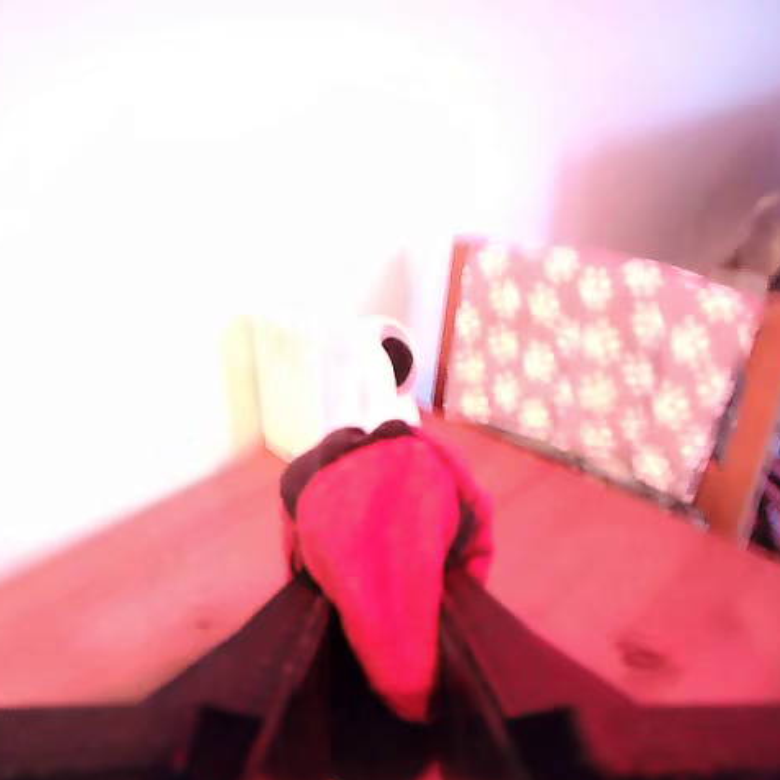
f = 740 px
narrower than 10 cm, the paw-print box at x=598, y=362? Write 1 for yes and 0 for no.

0

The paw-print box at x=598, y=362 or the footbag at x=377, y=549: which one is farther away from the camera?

The paw-print box

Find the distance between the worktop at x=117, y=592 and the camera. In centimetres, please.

56.5 cm

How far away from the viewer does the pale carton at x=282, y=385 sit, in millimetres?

667 mm

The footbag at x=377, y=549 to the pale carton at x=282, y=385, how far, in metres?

0.570 m

